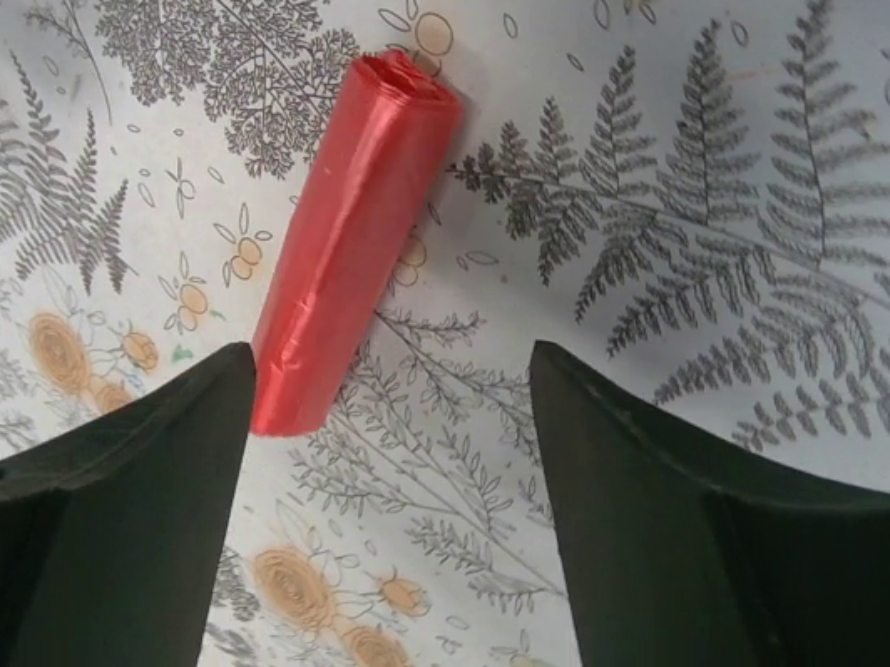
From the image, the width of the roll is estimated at 1.2 inches.
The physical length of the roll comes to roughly 4.5 inches.
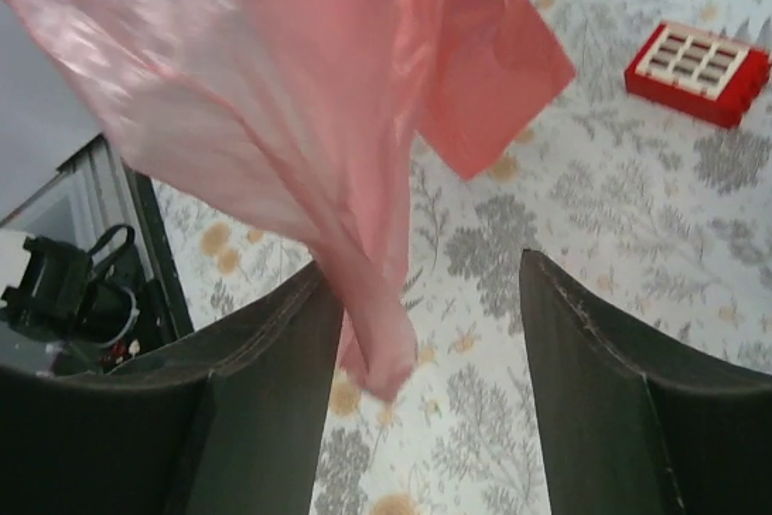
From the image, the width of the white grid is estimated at 2.8 inches.
